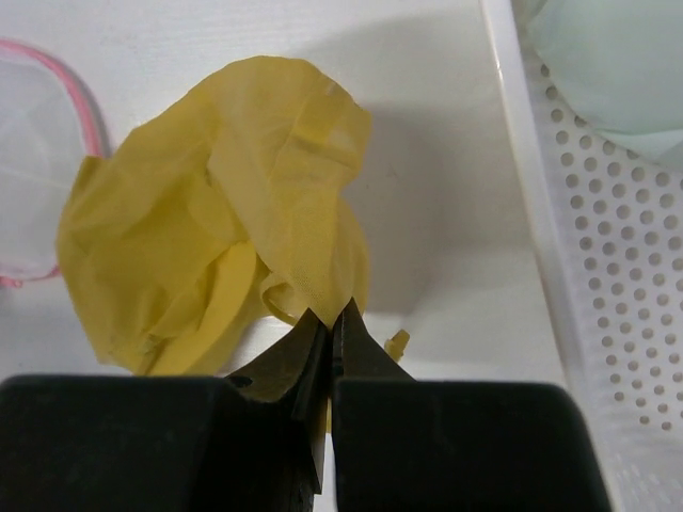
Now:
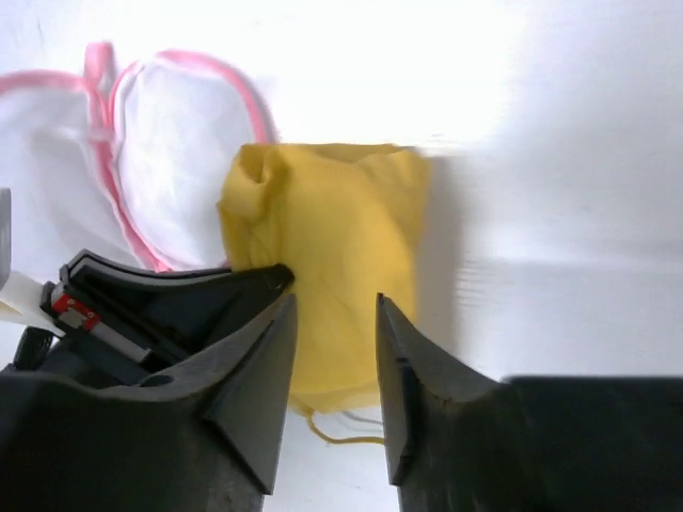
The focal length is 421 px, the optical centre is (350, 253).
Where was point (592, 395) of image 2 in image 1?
on the gripper
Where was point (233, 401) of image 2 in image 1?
on the gripper
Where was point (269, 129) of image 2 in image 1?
[97, 116]
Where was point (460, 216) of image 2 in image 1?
hidden
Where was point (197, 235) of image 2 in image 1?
[27, 234]
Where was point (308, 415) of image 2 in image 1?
hidden
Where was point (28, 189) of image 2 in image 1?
out of view
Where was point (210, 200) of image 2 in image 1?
[38, 194]
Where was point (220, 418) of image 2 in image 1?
on the gripper
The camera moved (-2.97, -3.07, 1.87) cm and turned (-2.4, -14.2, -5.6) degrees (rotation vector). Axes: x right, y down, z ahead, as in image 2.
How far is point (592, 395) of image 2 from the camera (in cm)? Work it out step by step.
Same point in image 1: it moves with the camera, so can't triangulate
Depth by eye ≈ 3.3 cm
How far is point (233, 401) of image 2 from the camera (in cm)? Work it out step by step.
Same point in image 1: it moves with the camera, so can't triangulate
Depth by eye ≈ 7.5 cm
